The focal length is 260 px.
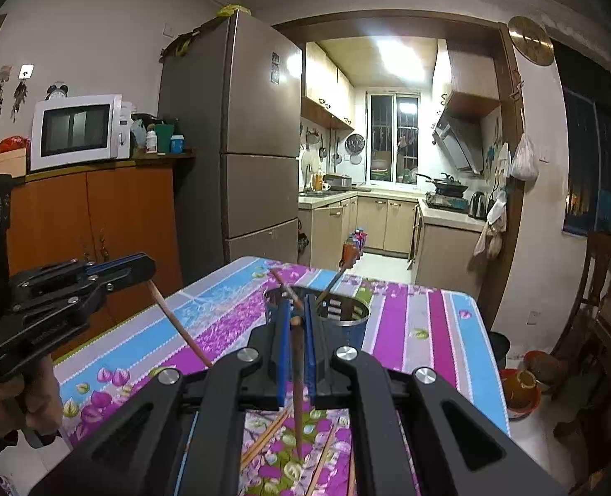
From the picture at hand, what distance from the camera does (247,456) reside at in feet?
0.740

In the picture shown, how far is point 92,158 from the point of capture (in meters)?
0.585

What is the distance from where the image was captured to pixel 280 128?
1.156 m

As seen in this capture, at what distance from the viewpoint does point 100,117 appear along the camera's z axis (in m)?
0.564

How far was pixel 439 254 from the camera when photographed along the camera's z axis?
5.052 feet

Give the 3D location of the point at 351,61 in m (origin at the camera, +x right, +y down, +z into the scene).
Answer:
(0.529, -2.056, 2.220)

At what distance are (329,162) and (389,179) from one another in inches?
35.00

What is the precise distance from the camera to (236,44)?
2.518 ft

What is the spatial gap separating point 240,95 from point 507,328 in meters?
1.941

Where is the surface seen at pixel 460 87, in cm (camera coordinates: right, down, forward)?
(101.8, -103.5, 117.5)

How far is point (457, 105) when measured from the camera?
4.744 ft

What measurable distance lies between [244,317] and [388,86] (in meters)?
3.625

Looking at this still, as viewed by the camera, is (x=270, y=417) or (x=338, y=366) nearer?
(x=338, y=366)

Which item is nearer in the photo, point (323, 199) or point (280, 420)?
point (280, 420)

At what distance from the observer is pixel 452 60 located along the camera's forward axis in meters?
1.125

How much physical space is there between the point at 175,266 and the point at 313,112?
2.086m

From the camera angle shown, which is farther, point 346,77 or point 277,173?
point 346,77

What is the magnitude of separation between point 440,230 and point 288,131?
3.665 ft

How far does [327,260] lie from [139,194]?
160.8 cm

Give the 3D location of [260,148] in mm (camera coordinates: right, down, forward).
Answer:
(-199, -442, 1054)

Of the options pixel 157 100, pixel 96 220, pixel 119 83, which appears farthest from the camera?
pixel 157 100

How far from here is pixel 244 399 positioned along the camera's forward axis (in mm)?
61

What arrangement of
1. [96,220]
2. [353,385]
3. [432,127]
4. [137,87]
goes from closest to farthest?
[353,385] → [96,220] → [137,87] → [432,127]
